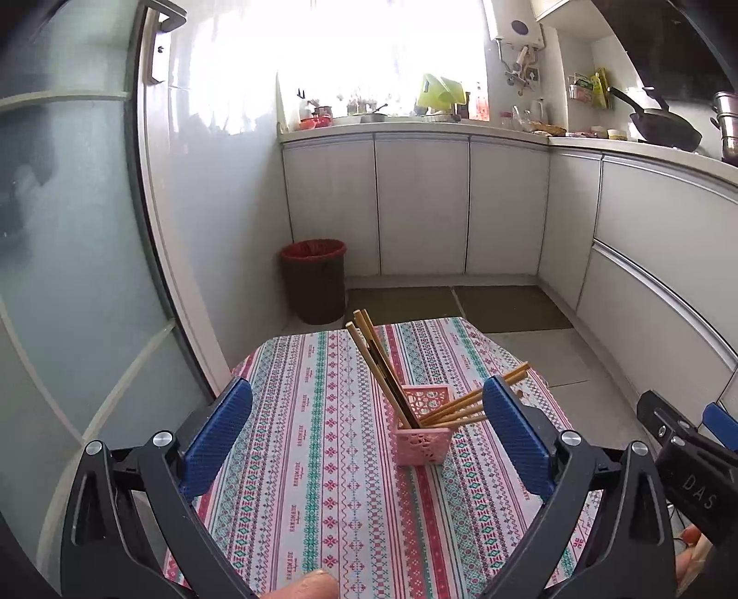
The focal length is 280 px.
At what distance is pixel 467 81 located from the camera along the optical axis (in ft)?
4.222

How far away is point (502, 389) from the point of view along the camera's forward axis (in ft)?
0.308

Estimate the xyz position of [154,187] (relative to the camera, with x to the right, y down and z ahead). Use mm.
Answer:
(-309, -164, 299)

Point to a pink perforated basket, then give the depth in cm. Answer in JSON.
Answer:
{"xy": [423, 443], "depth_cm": 31.3}

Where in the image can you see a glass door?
(69,277)

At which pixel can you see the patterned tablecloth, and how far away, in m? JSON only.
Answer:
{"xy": [323, 461], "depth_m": 0.360}

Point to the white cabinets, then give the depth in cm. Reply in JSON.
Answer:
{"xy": [422, 203], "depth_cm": 114.7}

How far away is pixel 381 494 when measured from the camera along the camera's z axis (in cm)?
31.1

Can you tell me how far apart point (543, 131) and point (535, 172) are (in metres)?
0.325

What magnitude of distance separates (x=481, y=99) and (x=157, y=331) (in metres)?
1.886

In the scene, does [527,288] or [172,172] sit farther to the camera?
[527,288]

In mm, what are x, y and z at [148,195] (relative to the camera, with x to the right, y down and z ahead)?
(-309, -149, 289)

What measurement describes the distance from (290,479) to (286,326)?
86.5cm

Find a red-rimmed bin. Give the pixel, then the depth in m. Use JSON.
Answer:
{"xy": [315, 281], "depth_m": 1.055}

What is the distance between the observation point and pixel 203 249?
23.17 inches

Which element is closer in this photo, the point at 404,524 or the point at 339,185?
the point at 404,524

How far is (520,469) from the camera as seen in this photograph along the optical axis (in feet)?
0.234

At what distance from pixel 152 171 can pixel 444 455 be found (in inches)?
22.40

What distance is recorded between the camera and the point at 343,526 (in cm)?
27.0

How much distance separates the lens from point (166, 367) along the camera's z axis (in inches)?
13.97

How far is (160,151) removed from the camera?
0.295m

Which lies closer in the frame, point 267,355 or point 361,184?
point 267,355
